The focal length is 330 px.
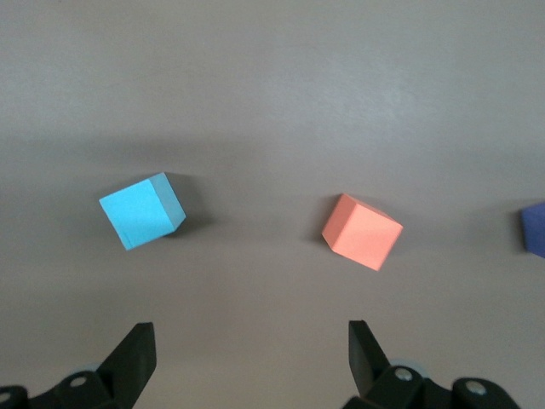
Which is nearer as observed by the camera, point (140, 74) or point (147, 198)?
point (147, 198)

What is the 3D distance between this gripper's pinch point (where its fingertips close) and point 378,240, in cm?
23.6

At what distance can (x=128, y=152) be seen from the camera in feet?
1.264

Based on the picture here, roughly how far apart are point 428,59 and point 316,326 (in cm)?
36.5

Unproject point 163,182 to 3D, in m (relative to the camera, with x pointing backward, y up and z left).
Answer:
(-0.373, 0.026, 0.125)

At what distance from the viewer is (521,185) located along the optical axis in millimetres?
418

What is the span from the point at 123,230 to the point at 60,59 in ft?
0.662

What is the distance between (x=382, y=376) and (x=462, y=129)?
38.0 cm

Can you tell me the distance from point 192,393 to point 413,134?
1.513 feet

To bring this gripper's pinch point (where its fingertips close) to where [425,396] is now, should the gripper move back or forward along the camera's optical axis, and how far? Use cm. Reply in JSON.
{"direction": "back", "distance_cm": 6.6}

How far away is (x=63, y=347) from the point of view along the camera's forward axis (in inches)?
17.39

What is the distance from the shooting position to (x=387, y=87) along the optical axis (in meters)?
0.382

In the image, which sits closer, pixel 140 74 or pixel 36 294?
pixel 140 74

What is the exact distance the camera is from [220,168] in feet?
1.297

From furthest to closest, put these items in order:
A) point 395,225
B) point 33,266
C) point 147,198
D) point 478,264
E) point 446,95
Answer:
point 478,264, point 33,266, point 446,95, point 395,225, point 147,198

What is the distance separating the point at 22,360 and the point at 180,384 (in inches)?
8.44

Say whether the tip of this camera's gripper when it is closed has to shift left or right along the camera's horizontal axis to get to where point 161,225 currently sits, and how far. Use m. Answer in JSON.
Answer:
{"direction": "left", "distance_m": 0.107}

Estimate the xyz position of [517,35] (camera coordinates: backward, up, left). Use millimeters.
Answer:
(-374, 195, -277)

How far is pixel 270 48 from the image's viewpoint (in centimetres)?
36.5

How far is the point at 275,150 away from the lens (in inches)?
15.49

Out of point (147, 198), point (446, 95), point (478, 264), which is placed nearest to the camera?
point (147, 198)

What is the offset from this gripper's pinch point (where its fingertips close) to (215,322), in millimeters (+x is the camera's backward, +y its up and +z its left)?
(-281, -98, 69)

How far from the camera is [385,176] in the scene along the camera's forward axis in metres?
0.408

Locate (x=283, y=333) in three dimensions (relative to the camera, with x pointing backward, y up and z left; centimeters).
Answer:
(-45.4, -17.6, -1.2)

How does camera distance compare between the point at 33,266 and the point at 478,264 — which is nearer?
the point at 33,266

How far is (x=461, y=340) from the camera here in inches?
18.55

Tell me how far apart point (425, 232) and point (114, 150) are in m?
0.399
